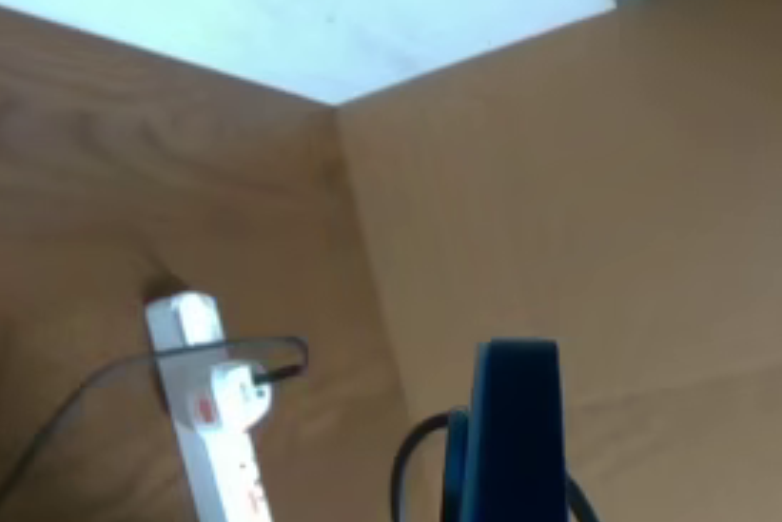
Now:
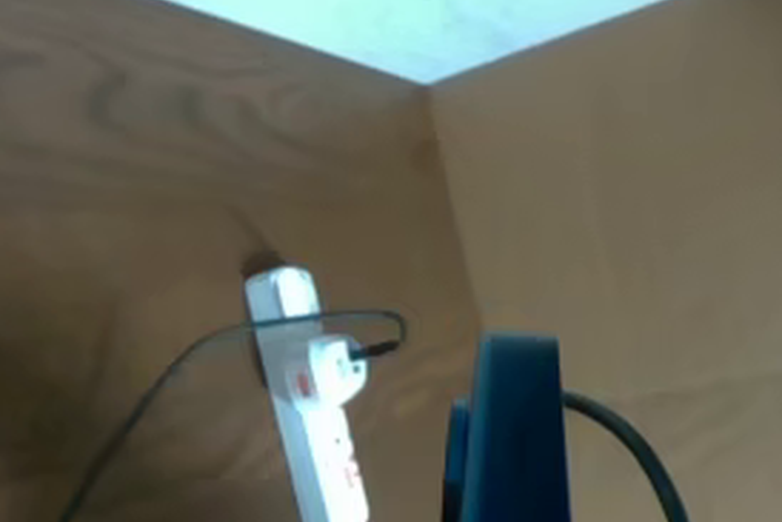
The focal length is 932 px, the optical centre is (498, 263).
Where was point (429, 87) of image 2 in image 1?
[336, 107]
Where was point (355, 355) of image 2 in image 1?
[259, 379]
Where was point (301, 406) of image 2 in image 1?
[204, 432]
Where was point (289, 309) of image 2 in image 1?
[192, 336]
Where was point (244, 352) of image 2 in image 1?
[145, 379]
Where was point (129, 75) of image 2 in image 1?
[26, 101]
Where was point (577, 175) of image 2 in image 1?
[485, 195]
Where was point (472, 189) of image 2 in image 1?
[382, 209]
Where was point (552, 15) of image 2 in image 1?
[458, 39]
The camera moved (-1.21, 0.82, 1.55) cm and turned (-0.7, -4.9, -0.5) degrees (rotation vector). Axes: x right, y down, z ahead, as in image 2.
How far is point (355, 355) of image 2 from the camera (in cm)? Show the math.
Same point in image 1: (259, 379)
Lens distortion: small
Without the rotation = (259, 379) rotated by (0.7, 4.9, 0.5) degrees = (342, 364)
Shift in x = 342 - 355 = -13 px
Pixels from centre = 342 - 498 = -156 px
Depth = (focal length * move right - pixels from centre * move ahead) / shift = (932 * (-1.21) - (-156) * 1.55) / (-13) = (-1127.72 - (-241.8)) / (-13) = -885.92 / (-13) = 68.1 cm
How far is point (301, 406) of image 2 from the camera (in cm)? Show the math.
Same point in image 1: (204, 432)
Lens distortion: small
Without the rotation = (204, 432) rotated by (0.7, 4.9, 0.5) degrees = (289, 414)
Shift in x = 289 - 301 = -12 px
Pixels from centre = 289 - 498 = -209 px
Depth = (focal length * move right - pixels from centre * move ahead) / shift = (932 * (-1.21) - (-209) * 1.55) / (-12) = (-1127.72 - (-323.95)) / (-12) = -803.77 / (-12) = 67.0 cm
